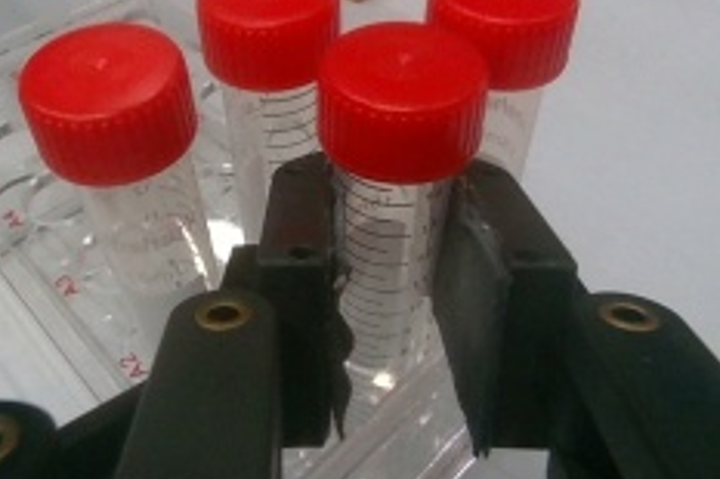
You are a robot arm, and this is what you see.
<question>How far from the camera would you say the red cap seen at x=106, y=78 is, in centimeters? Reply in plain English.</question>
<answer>From the viewpoint of this photo, the red cap seen at x=106, y=78 is 8.1 cm away.</answer>
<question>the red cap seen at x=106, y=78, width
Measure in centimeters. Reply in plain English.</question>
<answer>The red cap seen at x=106, y=78 has a width of 1.9 cm.</answer>
